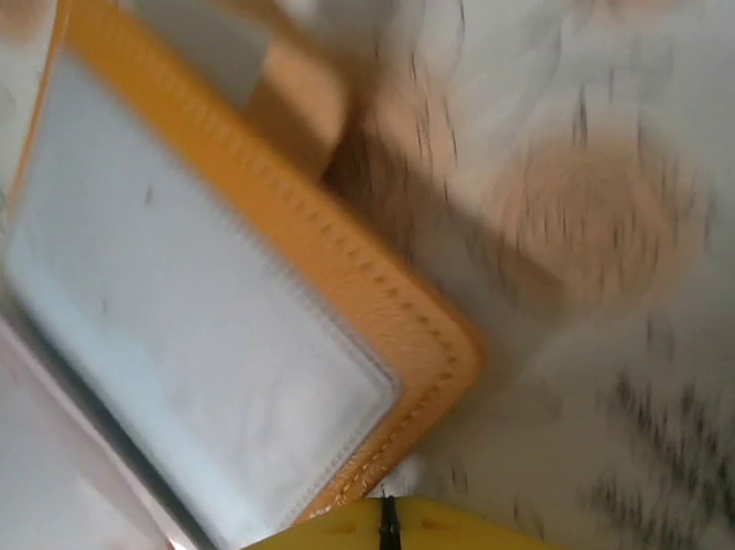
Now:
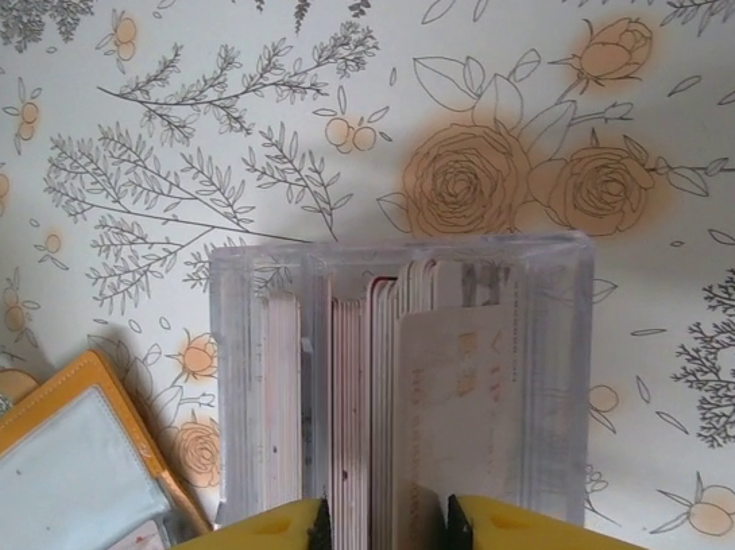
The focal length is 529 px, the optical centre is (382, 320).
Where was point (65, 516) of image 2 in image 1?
[201, 332]
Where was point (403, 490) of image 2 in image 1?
moved
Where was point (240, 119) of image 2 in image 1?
out of view
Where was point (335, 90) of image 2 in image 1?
out of view
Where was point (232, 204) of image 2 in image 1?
out of view
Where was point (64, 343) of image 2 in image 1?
out of view
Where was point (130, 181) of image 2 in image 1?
out of view
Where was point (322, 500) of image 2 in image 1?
on the gripper
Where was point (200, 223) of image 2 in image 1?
out of view
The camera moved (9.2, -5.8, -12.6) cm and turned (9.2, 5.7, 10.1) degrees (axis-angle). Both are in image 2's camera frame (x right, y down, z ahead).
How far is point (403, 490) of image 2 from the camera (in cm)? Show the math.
Match in image 1: it moved, so can't triangulate
Estimated depth ≈ 9.3 cm
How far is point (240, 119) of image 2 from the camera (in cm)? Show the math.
Match in image 1: out of view, so can't triangulate
Estimated depth ≈ 19.4 cm
